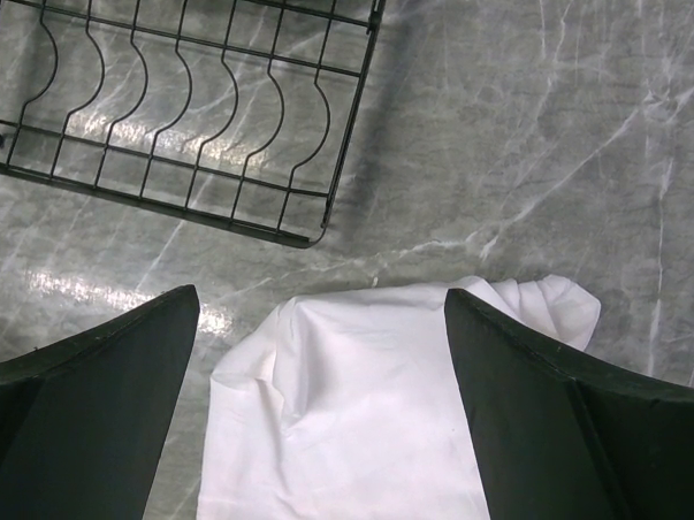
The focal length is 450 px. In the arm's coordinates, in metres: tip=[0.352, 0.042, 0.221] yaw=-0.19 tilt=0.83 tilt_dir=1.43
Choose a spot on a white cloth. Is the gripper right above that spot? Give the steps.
White cloth: at (337, 419)
Where the gripper would land: (346, 252)
Offset right in the picture: about -0.007 m
Offset up in the picture: about -0.132 m
Picture right, in the arm's axes = (cos(yaw), sin(yaw)) = (cos(-0.19), sin(-0.19)) = (0.982, -0.189)
Picture up, in the arm's axes = (-sin(yaw), cos(yaw)) = (0.189, 0.982)
Move = offset right * picture right + offset up * picture up = -0.007 * (0.982, -0.189) + (-0.132) * (0.189, 0.982) = (-0.032, -0.128) m
Target = tip + move = (0.352, 0.042) + (-0.032, -0.128) = (0.320, -0.086) m
Distance to move = sqrt((-0.032)^2 + (-0.128)^2) = 0.132 m
Lined up (within 0.02 m)? 0.132 >= 0.02, so no
